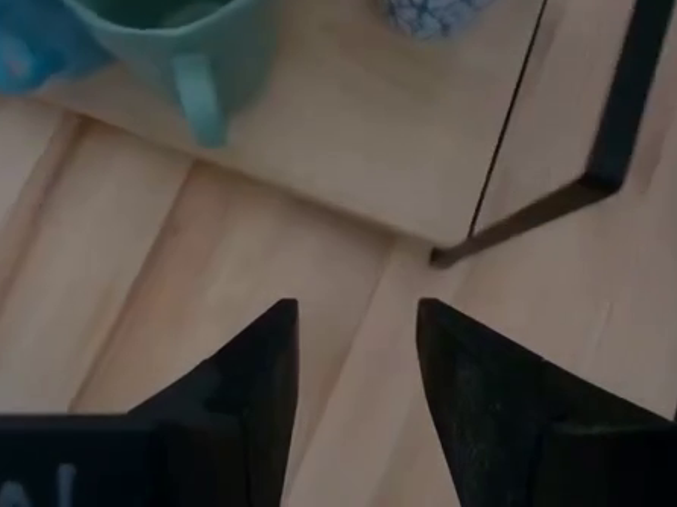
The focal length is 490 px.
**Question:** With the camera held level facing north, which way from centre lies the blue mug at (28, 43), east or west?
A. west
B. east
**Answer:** A

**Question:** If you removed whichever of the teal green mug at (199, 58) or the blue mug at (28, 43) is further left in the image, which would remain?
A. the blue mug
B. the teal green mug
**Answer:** B

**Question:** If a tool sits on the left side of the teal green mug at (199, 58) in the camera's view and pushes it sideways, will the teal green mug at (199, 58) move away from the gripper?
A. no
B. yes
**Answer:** A

